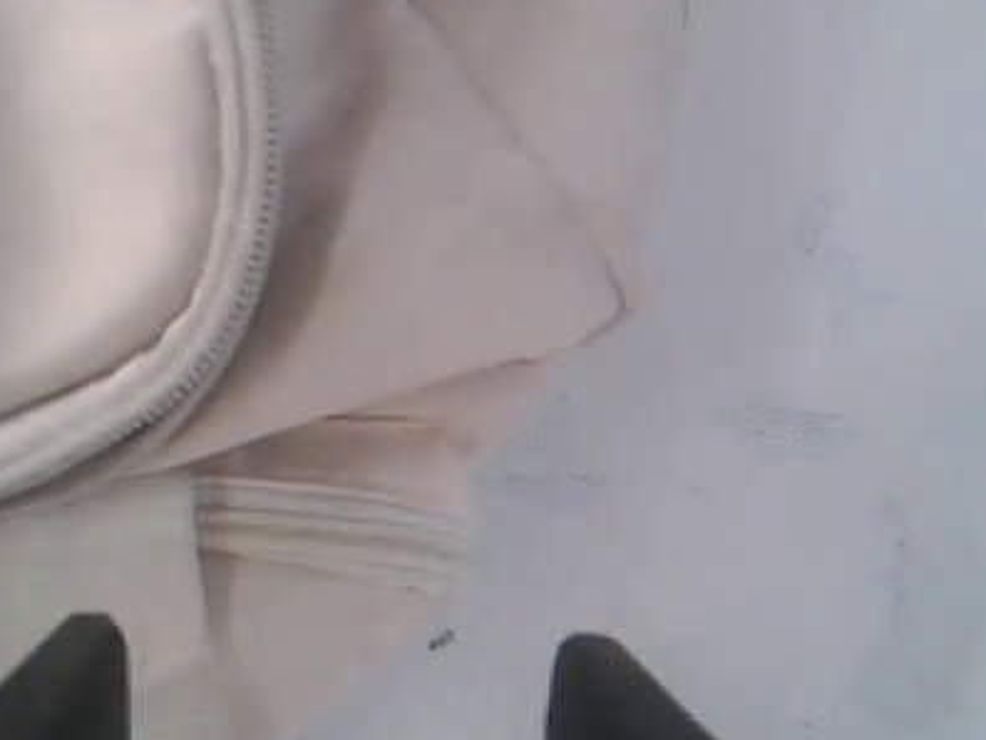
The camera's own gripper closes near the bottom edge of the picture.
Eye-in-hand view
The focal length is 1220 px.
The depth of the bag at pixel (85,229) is 0.161 meters.
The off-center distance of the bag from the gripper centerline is 0.033 meters left.
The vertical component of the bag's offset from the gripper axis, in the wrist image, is 0.036 meters up.
